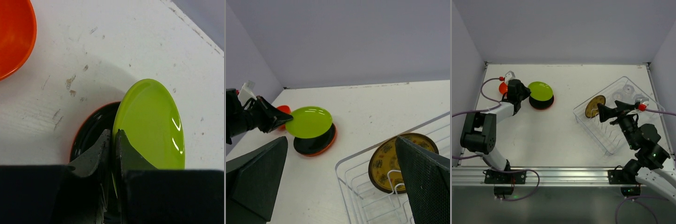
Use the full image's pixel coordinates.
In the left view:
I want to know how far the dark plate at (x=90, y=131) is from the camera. Approx. 20.2cm.
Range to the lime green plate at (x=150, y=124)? Approx. 20.2cm.
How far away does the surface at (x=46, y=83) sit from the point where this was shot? Approx. 21.4cm.
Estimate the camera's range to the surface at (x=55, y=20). Approx. 22.6cm.
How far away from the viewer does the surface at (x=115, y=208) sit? Approx. 21.0cm.
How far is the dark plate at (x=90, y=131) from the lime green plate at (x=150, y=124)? Approx. 6.7cm.
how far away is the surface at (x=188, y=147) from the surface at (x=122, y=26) Approx. 23.4cm.
